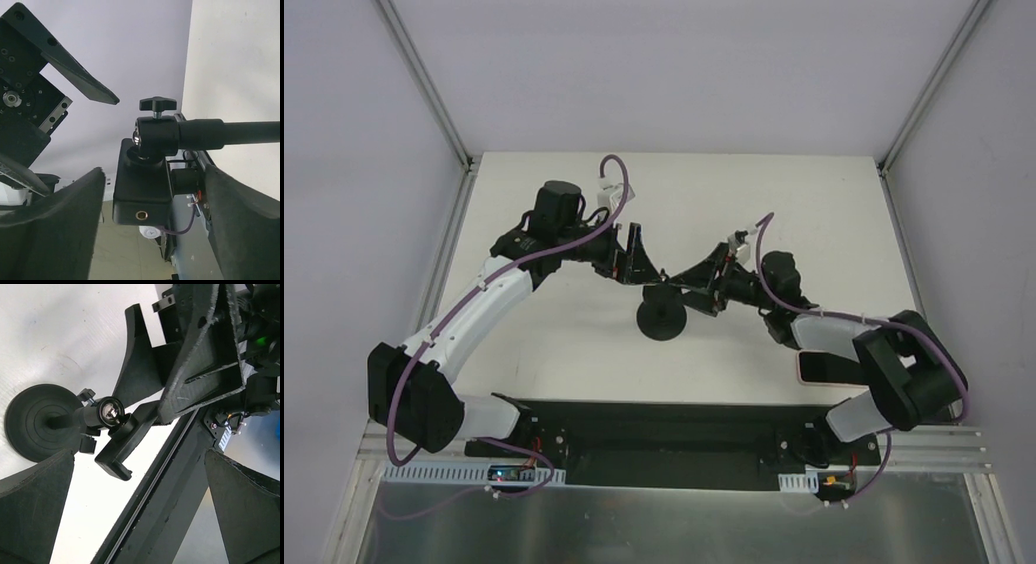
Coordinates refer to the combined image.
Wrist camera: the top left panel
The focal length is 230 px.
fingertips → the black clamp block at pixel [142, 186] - 15 millimetres
